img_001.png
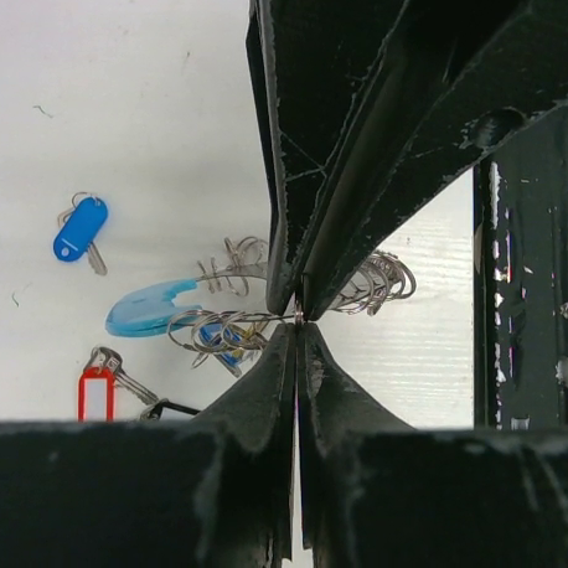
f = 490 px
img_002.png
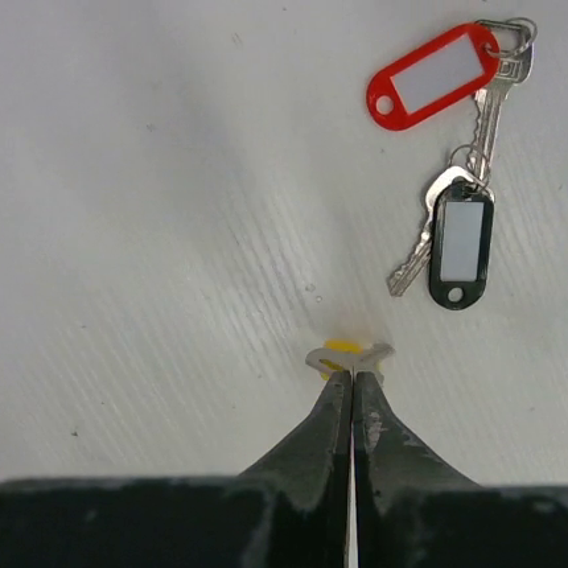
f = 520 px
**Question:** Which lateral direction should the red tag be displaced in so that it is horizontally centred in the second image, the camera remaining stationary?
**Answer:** Left

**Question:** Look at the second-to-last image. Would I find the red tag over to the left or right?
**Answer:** Left

